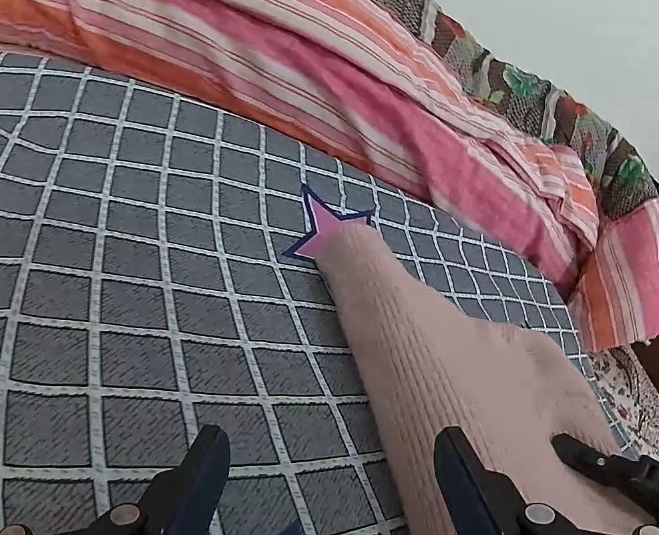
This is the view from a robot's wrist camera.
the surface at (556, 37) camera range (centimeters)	60
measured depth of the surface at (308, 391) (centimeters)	22
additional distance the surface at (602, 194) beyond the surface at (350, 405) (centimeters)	40
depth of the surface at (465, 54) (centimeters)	56
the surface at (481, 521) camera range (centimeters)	7
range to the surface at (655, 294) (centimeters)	50
